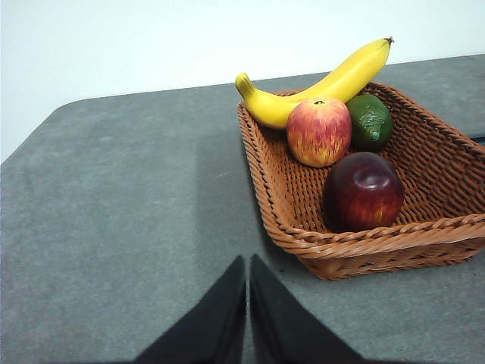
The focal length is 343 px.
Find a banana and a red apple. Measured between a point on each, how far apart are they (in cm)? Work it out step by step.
Banana: pixel (325, 83), depth ~ 40.6 cm
Red apple: pixel (319, 131), depth ~ 34.3 cm
Offset across the image ~ 6.9 cm
Depth offset = 40.6 - 34.3 = 6.3 cm
Distance = sqrt(offset across the image**2 + depth offset**2) = sqrt(6.9**2 + 6.3**2) = 9.3 cm
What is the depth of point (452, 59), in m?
0.73
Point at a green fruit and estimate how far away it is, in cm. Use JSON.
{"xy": [369, 120], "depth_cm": 37.1}
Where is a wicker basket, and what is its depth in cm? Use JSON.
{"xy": [364, 243], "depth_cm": 20.7}
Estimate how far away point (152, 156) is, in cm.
45.3
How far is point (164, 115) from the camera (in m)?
0.58
